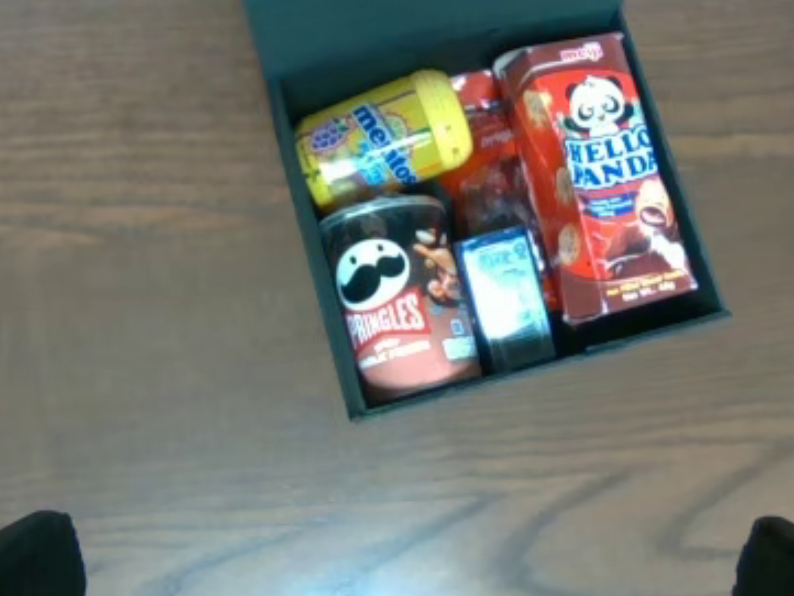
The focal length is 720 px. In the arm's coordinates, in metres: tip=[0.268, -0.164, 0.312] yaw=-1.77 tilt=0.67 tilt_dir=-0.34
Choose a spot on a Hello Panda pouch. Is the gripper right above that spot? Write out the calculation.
Hello Panda pouch: pixel (610, 234)
Going straight down, the gripper lands at: (334, 471)
Offset right in the image ~ 0.132 m
Offset up in the image ~ 0.120 m
Image right, in the arm's axes = (cos(yaw), sin(yaw)) = (cos(-1.77), sin(-1.77)) = (-0.198, -0.980)
Image up, in the arm's axes = (-sin(yaw), cos(yaw)) = (0.980, -0.198)
Move = offset right * image right + offset up * image up = 0.132 * (-0.198, -0.980) + 0.120 * (0.980, -0.198) = (0.091, -0.153) m
Goal = tip + move = (0.268, -0.164) + (0.091, -0.153) = (0.359, -0.317) m
Distance to move = sqrt(0.091**2 + (-0.153)**2) = 0.178 m
Lined up (within 0.02 m)? 0.178 >= 0.02, so no
